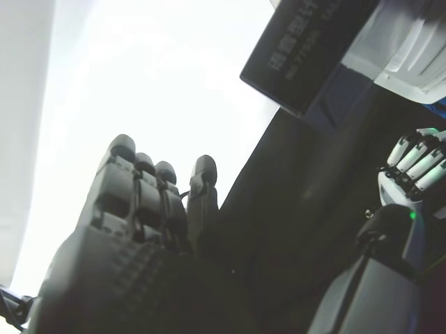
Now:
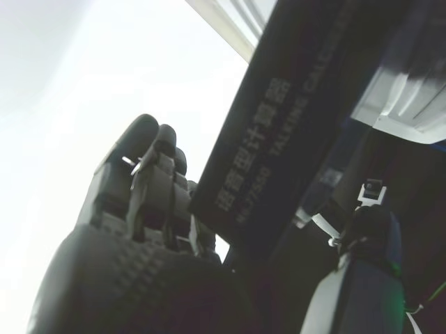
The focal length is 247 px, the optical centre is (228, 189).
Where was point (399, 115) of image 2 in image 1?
[408, 70]
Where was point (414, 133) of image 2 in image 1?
[417, 94]
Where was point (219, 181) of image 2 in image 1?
[274, 45]
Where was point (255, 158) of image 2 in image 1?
[308, 24]
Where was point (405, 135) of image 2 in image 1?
[408, 95]
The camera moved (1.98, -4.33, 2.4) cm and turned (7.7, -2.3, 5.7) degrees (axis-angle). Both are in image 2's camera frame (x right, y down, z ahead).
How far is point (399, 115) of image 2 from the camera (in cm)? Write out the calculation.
Same point in image 1: (408, 70)
Lens distortion: too large to triangulate
Depth by eye ≈ 27.4 cm
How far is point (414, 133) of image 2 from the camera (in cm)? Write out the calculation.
Same point in image 1: (417, 94)
Lens distortion: too large to triangulate
Depth by eye ≈ 31.2 cm
